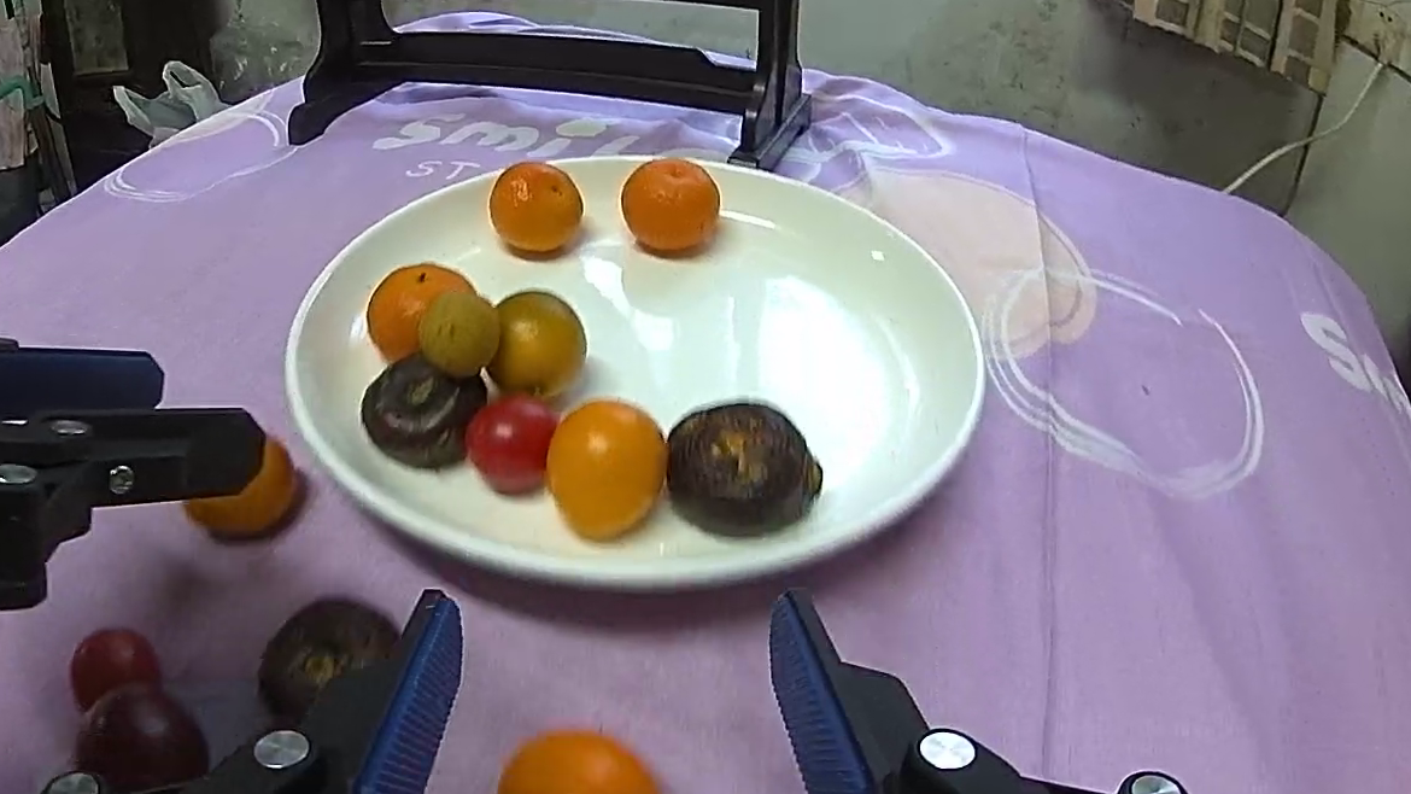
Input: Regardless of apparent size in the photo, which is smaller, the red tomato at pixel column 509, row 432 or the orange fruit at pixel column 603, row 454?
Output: the red tomato
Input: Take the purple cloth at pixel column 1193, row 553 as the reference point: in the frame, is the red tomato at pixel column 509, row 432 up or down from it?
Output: up
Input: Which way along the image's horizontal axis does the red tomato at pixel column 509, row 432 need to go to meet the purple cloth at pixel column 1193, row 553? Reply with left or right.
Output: right
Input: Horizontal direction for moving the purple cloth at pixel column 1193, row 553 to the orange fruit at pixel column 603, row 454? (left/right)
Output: left
